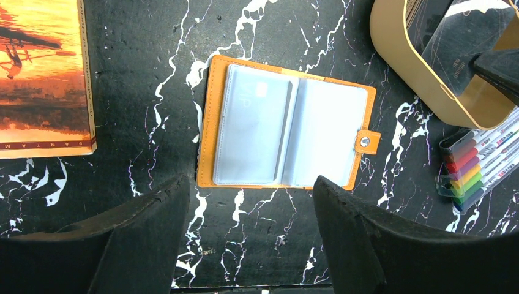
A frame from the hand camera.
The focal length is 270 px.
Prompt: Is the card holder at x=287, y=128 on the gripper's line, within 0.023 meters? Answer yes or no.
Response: no

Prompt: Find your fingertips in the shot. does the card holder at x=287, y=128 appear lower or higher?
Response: The card holder at x=287, y=128 is higher in the shot.

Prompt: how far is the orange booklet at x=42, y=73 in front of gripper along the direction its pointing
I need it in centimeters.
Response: 4.8 centimeters more.

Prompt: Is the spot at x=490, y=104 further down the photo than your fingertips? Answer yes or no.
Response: No.

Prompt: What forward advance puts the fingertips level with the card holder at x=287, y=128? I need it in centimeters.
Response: 7.5 centimeters in the pointing direction.

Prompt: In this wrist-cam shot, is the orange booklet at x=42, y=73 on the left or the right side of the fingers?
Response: I'd say left.

